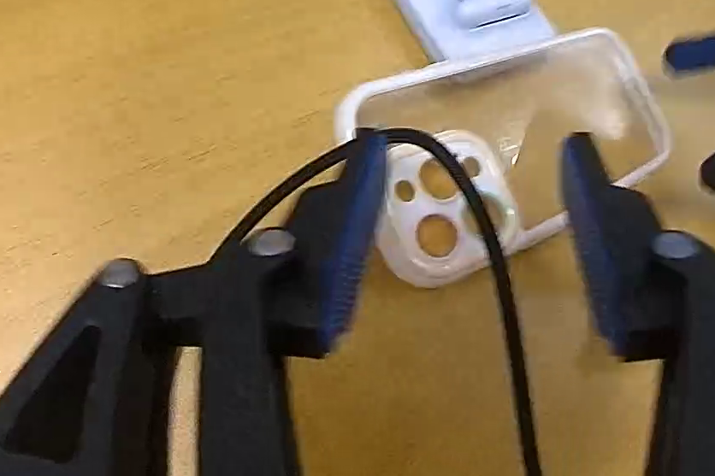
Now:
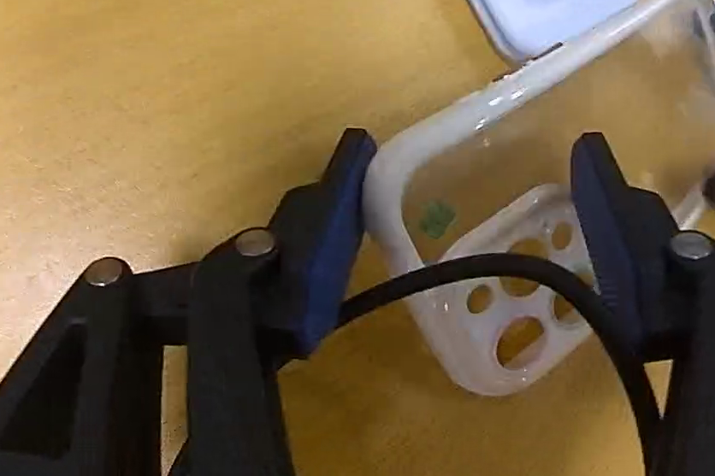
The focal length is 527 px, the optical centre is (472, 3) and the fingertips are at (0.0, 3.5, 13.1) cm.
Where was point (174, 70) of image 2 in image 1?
[197, 106]
